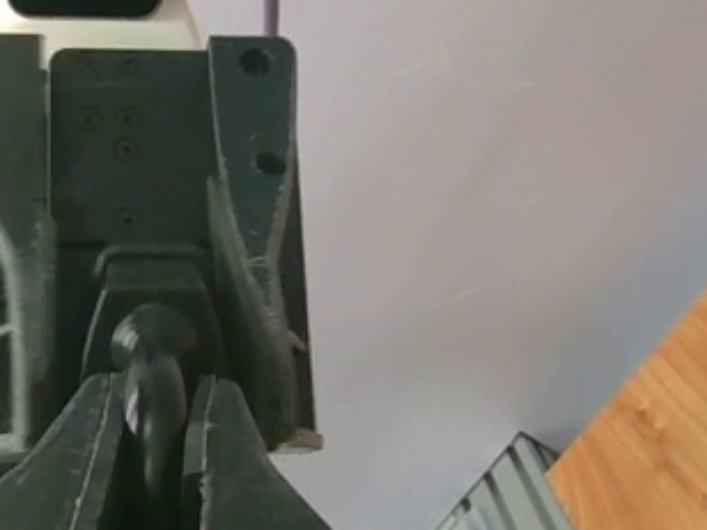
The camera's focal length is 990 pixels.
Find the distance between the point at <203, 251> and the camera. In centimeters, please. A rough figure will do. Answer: 23 cm
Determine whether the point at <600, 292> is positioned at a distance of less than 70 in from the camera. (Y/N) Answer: Y
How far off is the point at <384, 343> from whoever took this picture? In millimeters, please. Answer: 786 mm
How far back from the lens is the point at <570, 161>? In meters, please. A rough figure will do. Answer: 0.75 m
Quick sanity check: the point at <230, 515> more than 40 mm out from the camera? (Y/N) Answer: Y
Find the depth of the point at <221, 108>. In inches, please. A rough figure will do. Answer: 9 in
